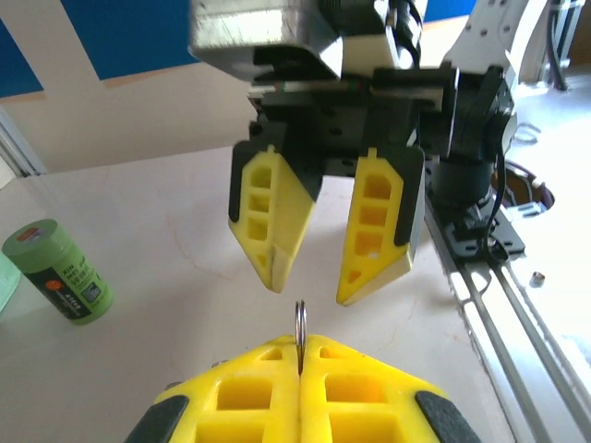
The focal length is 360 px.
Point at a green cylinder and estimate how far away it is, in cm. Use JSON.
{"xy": [42, 249], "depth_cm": 32.2}
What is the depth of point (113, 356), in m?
0.344
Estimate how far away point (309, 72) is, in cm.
13.5
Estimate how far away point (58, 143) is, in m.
0.737
